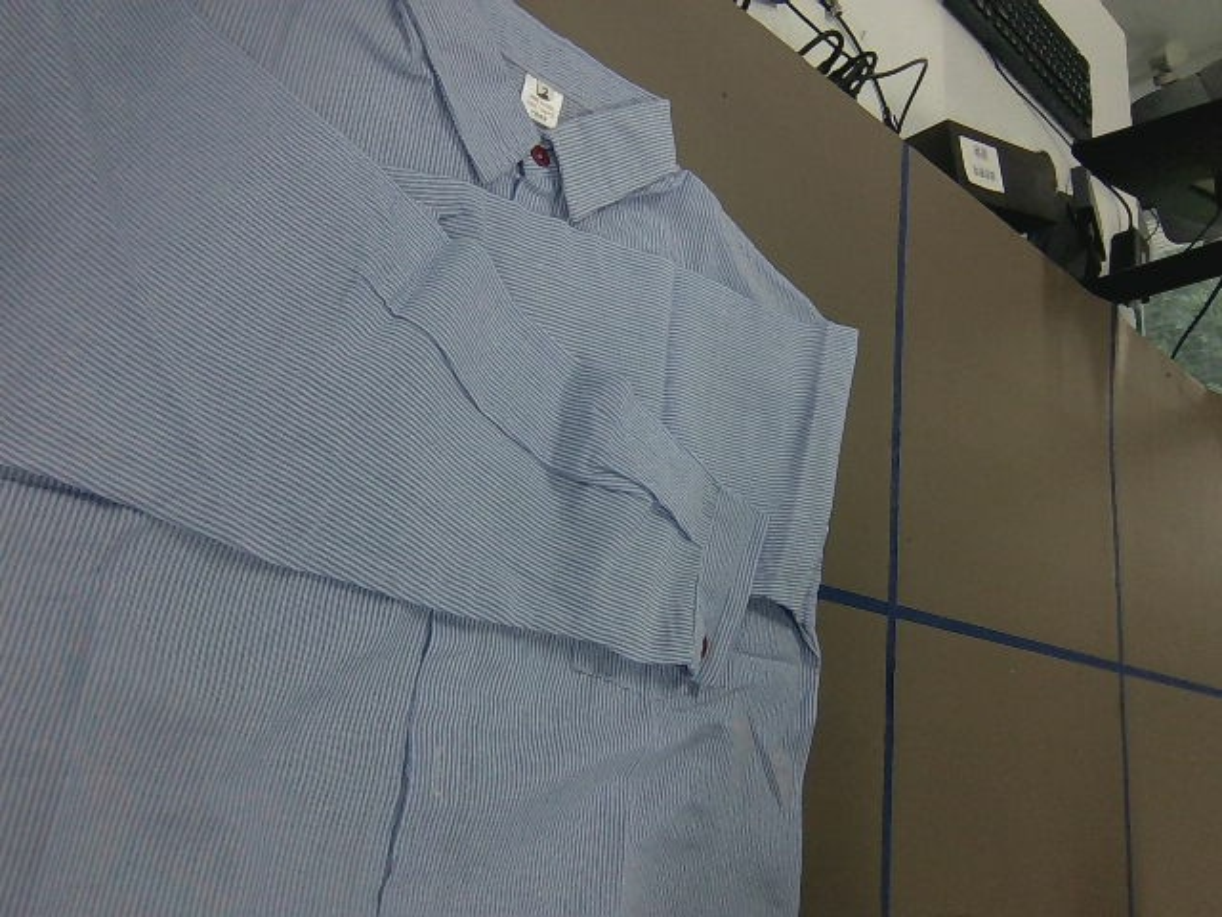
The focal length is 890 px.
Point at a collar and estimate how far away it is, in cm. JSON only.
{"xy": [613, 148], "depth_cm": 45.7}
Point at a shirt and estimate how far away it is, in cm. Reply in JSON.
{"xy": [371, 574], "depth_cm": 33.2}
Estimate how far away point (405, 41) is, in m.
0.392
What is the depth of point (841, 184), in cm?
60.7
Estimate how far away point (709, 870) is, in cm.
43.0
